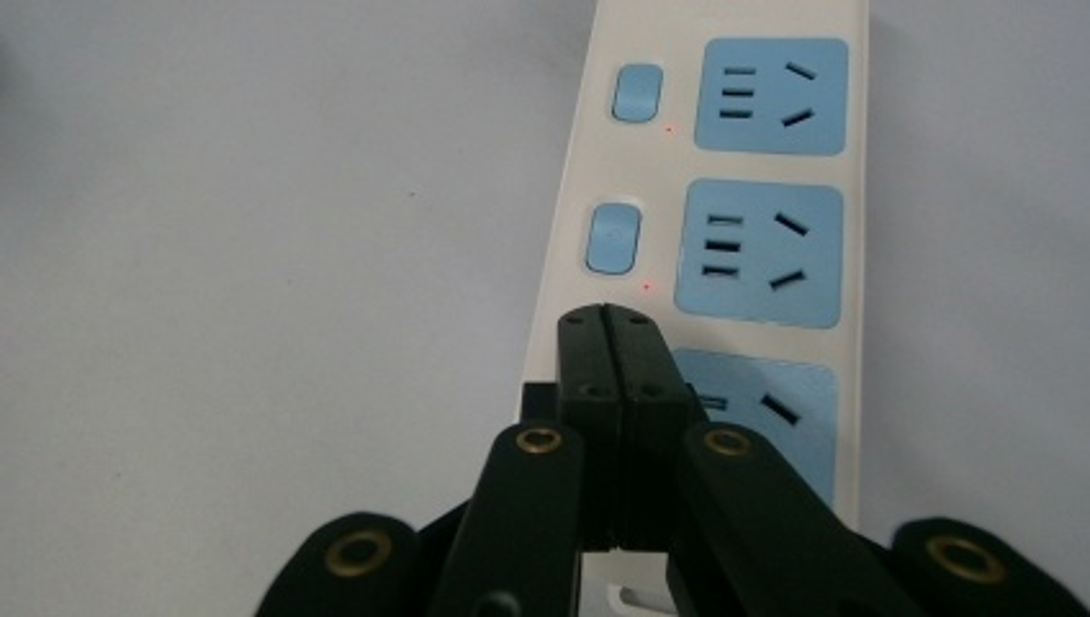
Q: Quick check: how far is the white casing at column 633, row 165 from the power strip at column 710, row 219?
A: 2.3 cm
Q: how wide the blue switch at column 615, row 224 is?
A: 1.0 cm
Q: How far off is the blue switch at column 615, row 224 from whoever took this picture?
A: 13.3 cm
